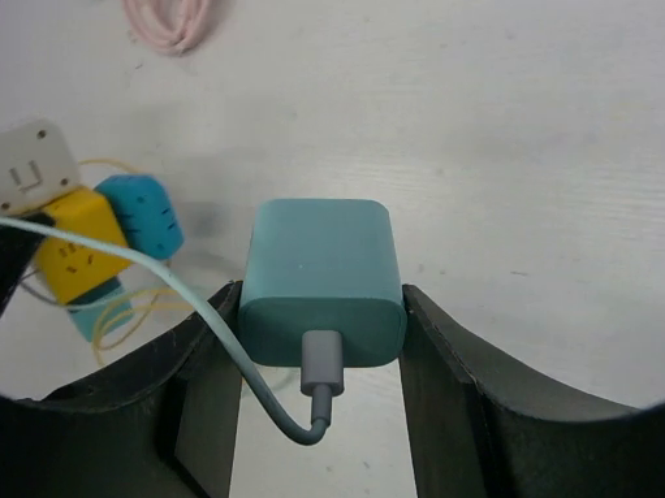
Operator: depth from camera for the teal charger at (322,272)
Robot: 5.1 inches
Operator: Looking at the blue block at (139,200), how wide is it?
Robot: 1.6 inches
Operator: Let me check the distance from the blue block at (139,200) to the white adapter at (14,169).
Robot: 3.1 inches
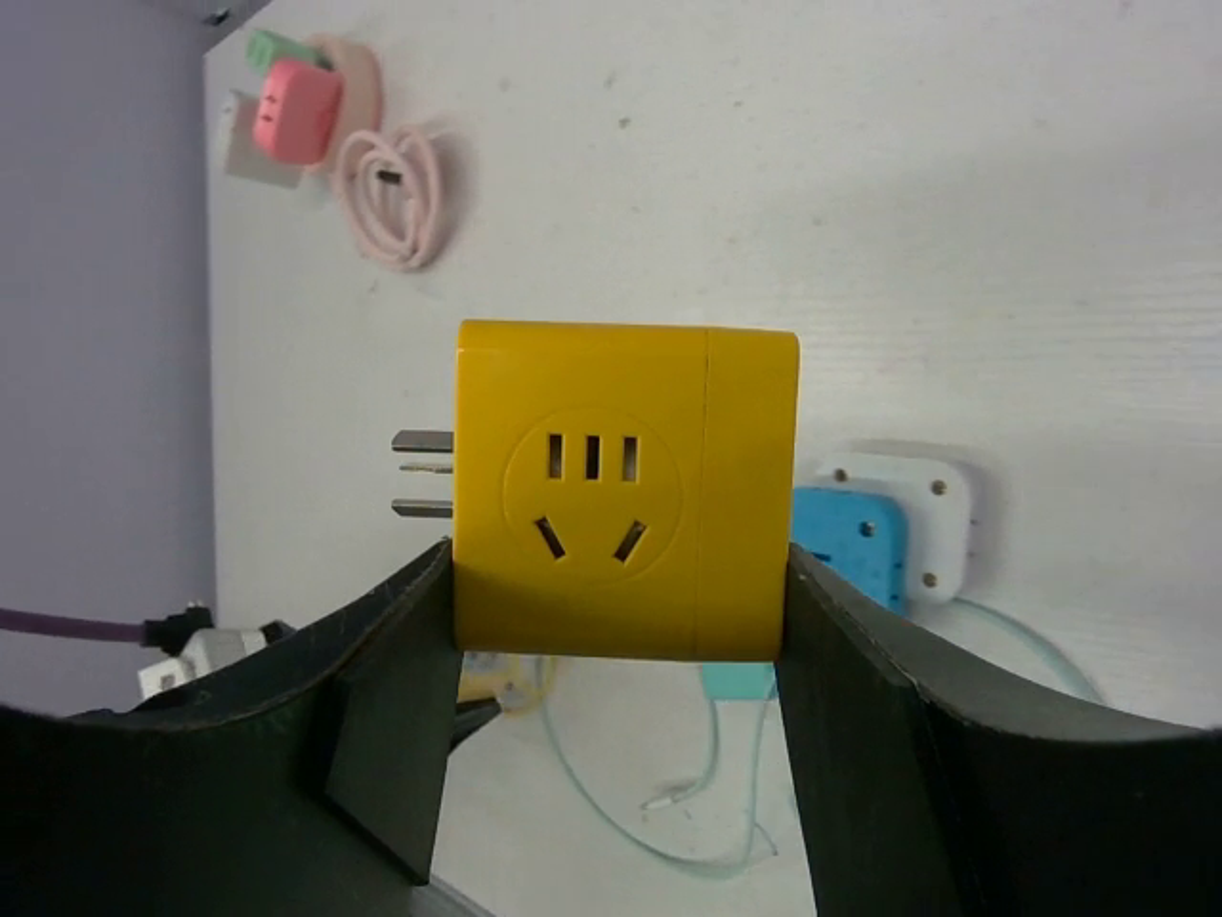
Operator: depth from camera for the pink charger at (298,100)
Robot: 19.4 inches
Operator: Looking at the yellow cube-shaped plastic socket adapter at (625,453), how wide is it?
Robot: 2.2 inches
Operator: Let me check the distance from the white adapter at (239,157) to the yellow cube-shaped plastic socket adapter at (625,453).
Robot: 20.9 inches
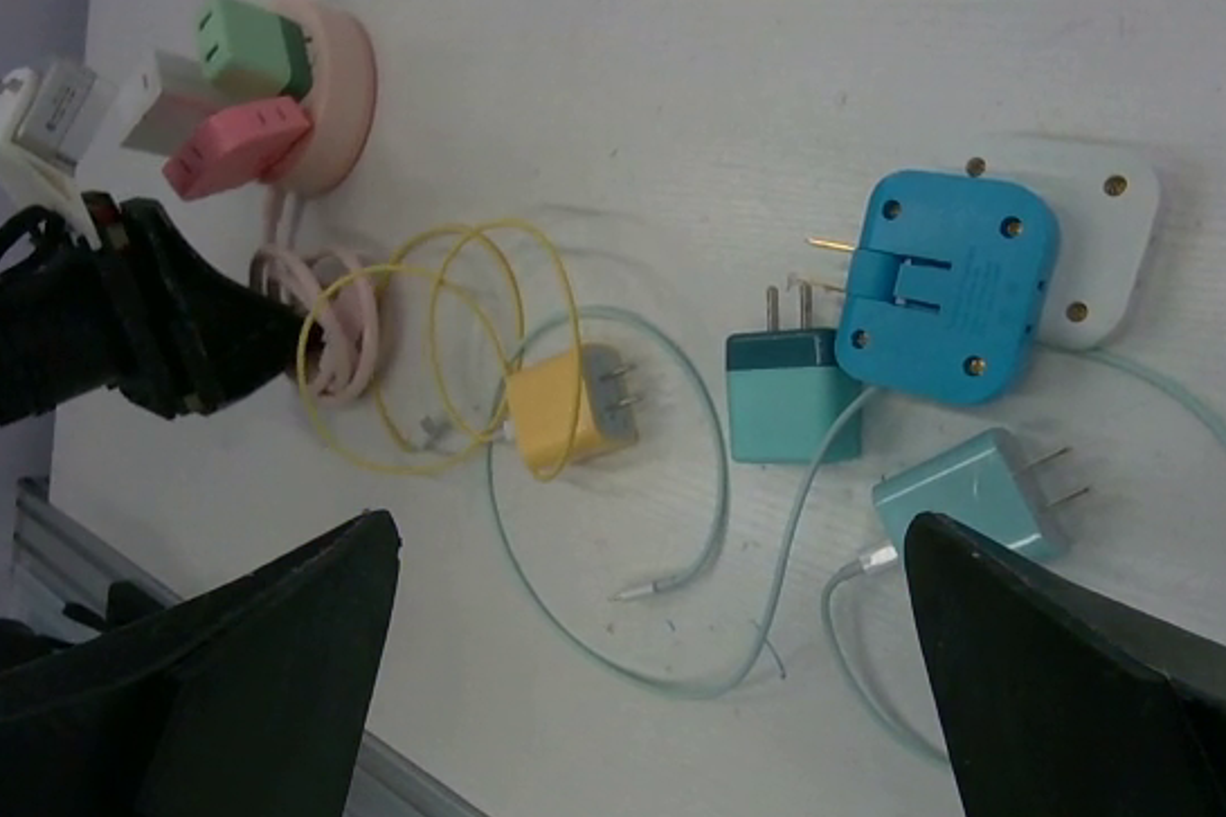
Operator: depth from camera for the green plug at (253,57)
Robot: 16.1 inches
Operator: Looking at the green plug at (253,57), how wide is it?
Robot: 1.9 inches
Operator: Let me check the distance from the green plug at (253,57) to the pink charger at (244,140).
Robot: 1.6 inches
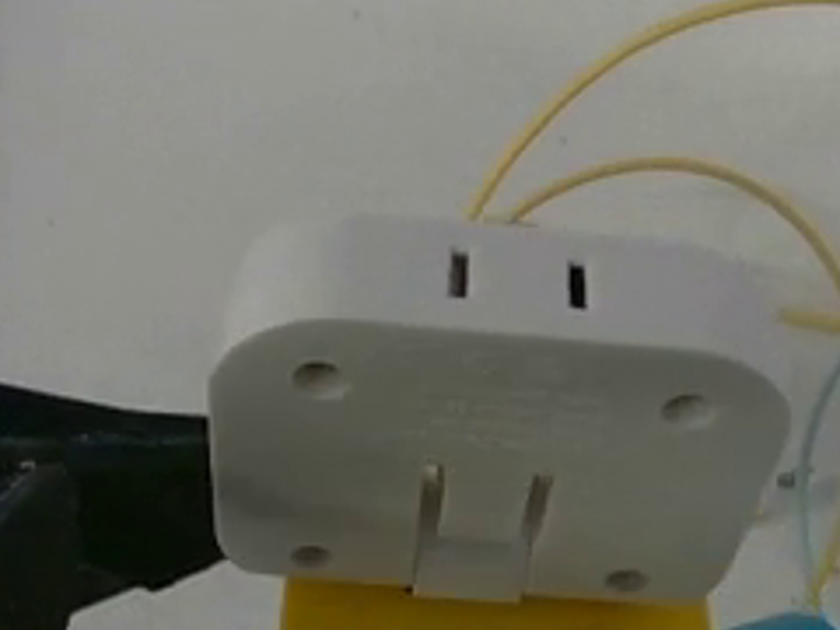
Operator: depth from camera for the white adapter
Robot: 5.8 inches
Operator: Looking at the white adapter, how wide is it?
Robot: 2.5 inches
